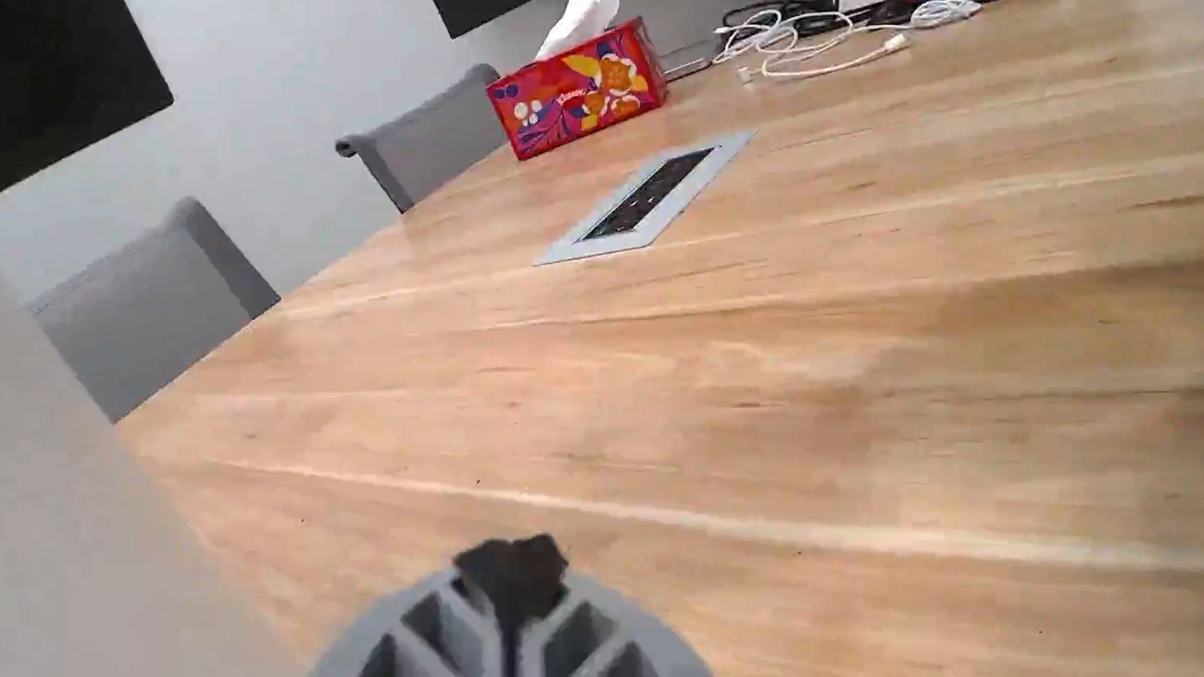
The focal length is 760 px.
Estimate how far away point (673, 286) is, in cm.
48.6
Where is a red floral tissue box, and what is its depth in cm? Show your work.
Position in the image: (606, 80)
Edge pixels: (502, 124), (652, 59)
Size in pixels = sqrt((652 - 502)^2 + (124 - 59)^2) = 163 px
Physical size: about 23.1 cm
Distance from the camera = focal length * physical size / size in pixels = 760 * 23.1 / 163 = 107.7 cm
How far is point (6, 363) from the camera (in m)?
0.127
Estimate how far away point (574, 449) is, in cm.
36.7
